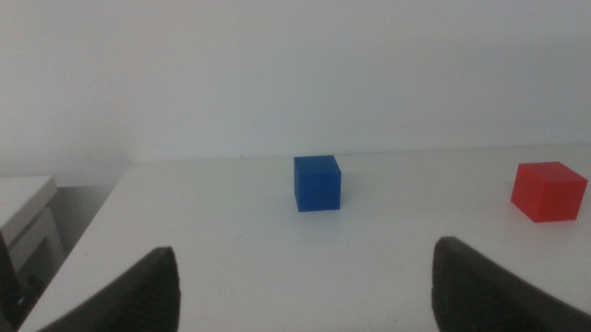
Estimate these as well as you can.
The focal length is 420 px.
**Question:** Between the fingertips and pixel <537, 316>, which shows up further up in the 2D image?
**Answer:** the fingertips

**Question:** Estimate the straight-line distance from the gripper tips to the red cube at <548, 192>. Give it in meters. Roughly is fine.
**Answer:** approximately 0.43 m

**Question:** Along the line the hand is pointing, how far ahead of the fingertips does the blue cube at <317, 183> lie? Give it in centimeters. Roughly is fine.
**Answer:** approximately 35 cm

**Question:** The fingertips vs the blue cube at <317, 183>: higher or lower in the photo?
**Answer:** lower

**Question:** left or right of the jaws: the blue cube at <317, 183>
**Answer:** right

